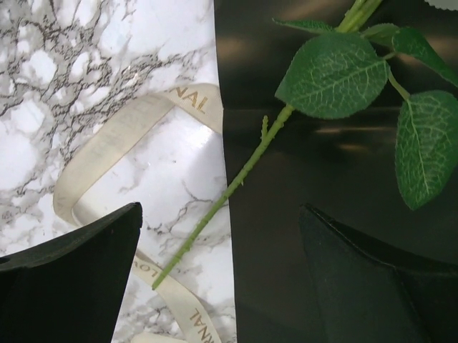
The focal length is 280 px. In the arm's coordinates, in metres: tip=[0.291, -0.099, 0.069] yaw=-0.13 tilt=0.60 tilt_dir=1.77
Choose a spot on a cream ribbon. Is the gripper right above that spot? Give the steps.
Cream ribbon: pixel (129, 124)
Spot straight below the gripper: (237, 179)
Offset right in the picture ≈ -0.081 m
Offset up in the picture ≈ 0.036 m
Picture right, in the arm's axes = (cos(yaw), sin(yaw)) = (cos(-0.13), sin(-0.13)) = (0.992, -0.130)
Picture up, in the arm's axes = (-sin(yaw), cos(yaw)) = (0.130, 0.992)
Move = offset right * picture right + offset up * picture up = -0.081 * (0.992, -0.130) + 0.036 * (0.130, 0.992) = (-0.076, 0.046) m
New position = tip + move = (0.291, -0.099) + (-0.076, 0.046) = (0.215, -0.053) m
Distance to move = sqrt((-0.076)^2 + 0.046^2) = 0.089 m
Lined up (within 0.02 m)? 0.089 >= 0.02, so no
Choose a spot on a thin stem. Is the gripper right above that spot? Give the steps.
Thin stem: pixel (255, 157)
Spot straight below the gripper: (237, 179)
Offset right in the picture ≈ 0.012 m
Offset up in the picture ≈ 0.017 m
Picture right, in the arm's axes = (cos(yaw), sin(yaw)) = (cos(-0.13), sin(-0.13)) = (0.992, -0.130)
Picture up, in the arm's axes = (-sin(yaw), cos(yaw)) = (0.130, 0.992)
Move = offset right * picture right + offset up * picture up = 0.012 * (0.992, -0.130) + 0.017 * (0.130, 0.992) = (0.014, 0.015) m
New position = tip + move = (0.291, -0.099) + (0.014, 0.015) = (0.305, -0.084) m
Distance to move = sqrt(0.014^2 + 0.015^2) = 0.021 m
Lined up (within 0.02 m)? 0.021 >= 0.02, so no
